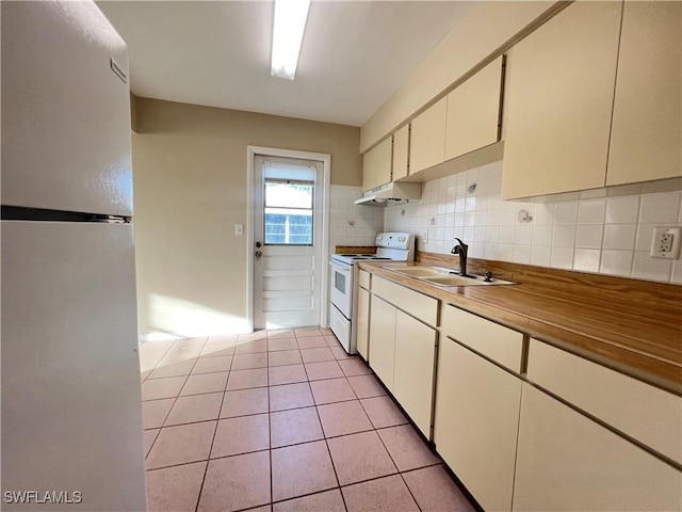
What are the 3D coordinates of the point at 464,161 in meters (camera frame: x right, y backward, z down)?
(0.82, -1.79, -0.63)

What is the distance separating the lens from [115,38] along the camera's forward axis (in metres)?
0.74

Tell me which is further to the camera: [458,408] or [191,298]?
[191,298]

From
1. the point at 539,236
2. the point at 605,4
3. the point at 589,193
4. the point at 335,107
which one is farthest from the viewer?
the point at 335,107

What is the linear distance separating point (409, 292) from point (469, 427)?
0.69 metres

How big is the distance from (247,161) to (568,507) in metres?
3.19

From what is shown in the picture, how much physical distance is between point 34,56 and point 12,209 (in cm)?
28

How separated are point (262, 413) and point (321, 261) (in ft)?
5.86

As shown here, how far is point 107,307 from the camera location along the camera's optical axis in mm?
683

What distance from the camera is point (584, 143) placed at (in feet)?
3.30

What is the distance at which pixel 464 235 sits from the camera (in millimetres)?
2021

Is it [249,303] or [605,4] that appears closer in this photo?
[605,4]

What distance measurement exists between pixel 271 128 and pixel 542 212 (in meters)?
2.64

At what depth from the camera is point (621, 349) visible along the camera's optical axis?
24.8 inches

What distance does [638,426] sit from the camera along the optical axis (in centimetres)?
61

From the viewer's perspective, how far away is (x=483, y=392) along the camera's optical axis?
3.42ft

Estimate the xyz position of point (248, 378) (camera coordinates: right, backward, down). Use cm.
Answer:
(-74, -214, 97)

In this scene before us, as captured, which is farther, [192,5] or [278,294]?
[278,294]

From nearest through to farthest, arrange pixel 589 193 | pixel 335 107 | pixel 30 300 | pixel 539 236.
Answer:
pixel 30 300, pixel 589 193, pixel 539 236, pixel 335 107

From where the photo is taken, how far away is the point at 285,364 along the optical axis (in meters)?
2.36

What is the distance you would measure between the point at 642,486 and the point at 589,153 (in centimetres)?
101

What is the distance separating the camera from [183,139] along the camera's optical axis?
8.85ft

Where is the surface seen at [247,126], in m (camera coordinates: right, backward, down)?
(-1.00, -2.86, -1.38)
